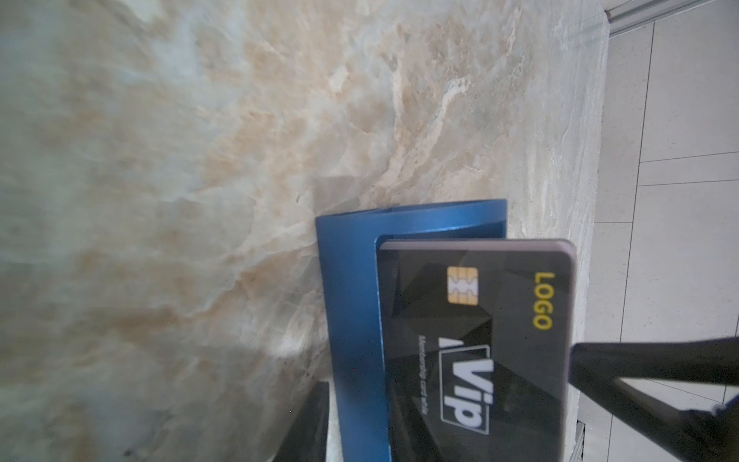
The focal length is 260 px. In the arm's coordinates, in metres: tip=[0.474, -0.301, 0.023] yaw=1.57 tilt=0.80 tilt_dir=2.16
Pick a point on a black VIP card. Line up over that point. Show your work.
Black VIP card: pixel (479, 340)
Going straight down, the gripper lands at: (355, 393)
Gap right in the image ≈ 0.017 m
Gap up in the image ≈ 0.025 m
Image right, in the arm's axes = (cos(yaw), sin(yaw)) = (cos(1.57), sin(1.57)) = (0.001, 1.000)
Image up, in the arm's axes = (-sin(yaw), cos(yaw)) = (-1.000, 0.001)
Move = gap right × image right + gap up × image up = 0.017 × (0.001, 1.000) + 0.025 × (-1.000, 0.001) = (-0.025, 0.017) m
Target = tip + move = (0.474, -0.301) + (-0.025, 0.017) = (0.449, -0.284) m
Length of the move = √((-0.025)² + 0.017²) = 0.030 m
Lined up before the move (within 0.02 m)? 0.030 ≥ 0.02, so no
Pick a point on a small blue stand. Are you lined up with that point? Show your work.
Small blue stand: pixel (351, 299)
Going straight down, the gripper lands at: (355, 393)
Gap right in the image ≈ -0.006 m
Gap up in the image ≈ 0.034 m
Image right, in the arm's axes = (cos(yaw), sin(yaw)) = (cos(1.57), sin(1.57)) = (0.001, 1.000)
Image up, in the arm's axes = (-sin(yaw), cos(yaw)) = (-1.000, 0.001)
Move = gap right × image right + gap up × image up = -0.006 × (0.001, 1.000) + 0.034 × (-1.000, 0.001) = (-0.034, -0.006) m
Target = tip + move = (0.474, -0.301) + (-0.034, -0.006) = (0.440, -0.307) m
Length of the move = √((-0.034)² + (-0.006)²) = 0.035 m
Lined up (within 0.02 m)? 0.035 ≥ 0.02, so no
